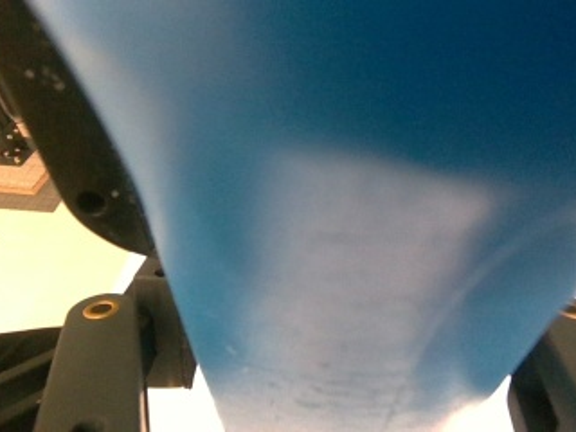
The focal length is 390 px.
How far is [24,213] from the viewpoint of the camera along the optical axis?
4.495 ft

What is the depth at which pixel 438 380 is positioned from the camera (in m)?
0.071

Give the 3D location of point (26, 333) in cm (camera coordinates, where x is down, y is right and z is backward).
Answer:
(13.2, -29.3, -42.0)

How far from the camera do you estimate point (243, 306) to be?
61 mm

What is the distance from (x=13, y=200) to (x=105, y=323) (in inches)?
67.39

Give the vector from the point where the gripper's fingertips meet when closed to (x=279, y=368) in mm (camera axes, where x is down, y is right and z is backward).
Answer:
(19, -5, 43)

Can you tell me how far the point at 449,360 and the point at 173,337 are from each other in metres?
0.053

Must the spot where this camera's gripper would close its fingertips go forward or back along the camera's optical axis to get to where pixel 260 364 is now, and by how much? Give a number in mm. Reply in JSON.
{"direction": "back", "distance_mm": 43}

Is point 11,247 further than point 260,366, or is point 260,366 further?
point 11,247

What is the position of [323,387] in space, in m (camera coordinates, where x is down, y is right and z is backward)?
(0.032, 0.006, -0.072)

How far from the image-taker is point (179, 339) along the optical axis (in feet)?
0.266

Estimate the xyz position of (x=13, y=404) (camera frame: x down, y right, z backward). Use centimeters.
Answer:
(3.2, -4.7, -6.4)

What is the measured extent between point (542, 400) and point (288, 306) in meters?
0.049

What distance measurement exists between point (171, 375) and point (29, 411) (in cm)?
2.7

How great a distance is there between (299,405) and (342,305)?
0.108 ft

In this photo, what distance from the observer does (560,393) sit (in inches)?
2.47

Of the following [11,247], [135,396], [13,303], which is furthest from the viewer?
[11,247]

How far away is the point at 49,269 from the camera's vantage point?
1.189m

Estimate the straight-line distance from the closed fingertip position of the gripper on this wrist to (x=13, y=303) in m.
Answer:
1.301

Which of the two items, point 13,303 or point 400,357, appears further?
point 13,303

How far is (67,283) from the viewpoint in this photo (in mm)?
1152

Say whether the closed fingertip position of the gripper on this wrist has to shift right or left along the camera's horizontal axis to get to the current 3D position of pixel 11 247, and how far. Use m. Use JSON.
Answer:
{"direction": "left", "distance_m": 0.929}

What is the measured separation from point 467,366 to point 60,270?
1350 mm

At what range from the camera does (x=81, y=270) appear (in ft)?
3.890

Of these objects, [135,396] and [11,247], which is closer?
[135,396]

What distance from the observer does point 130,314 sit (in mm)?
71

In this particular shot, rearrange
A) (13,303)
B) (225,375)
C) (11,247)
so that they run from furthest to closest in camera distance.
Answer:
(11,247)
(13,303)
(225,375)
